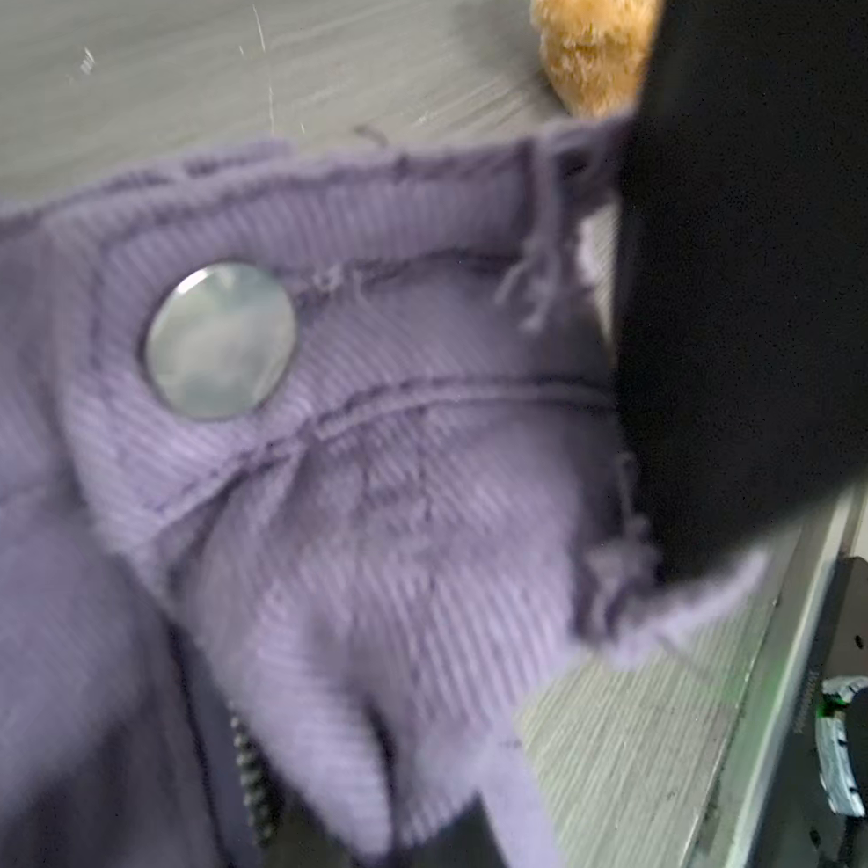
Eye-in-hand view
Query: For a straight-on approach to the metal button, what lateral and vertical repositioning does the gripper need first?
Result: 2.0cm to the left, then 5.6cm up
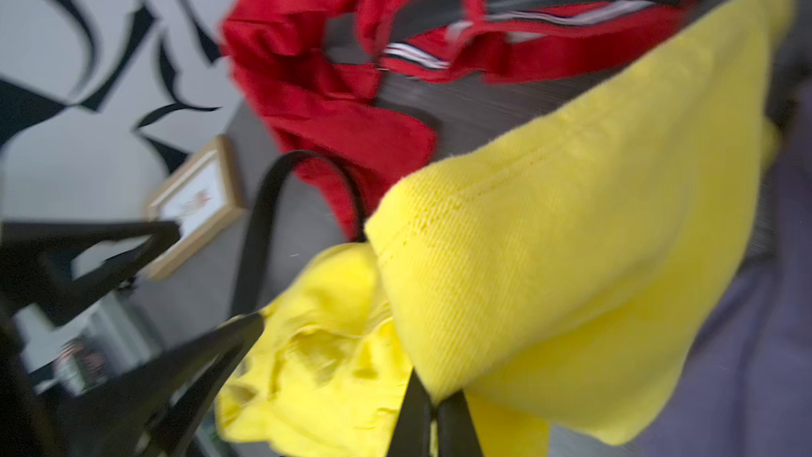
Query: For a straight-on approach to the purple garment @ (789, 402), what lateral and vertical repositioning does the gripper need first?
Result: 25.3cm to the right, then 13.8cm down
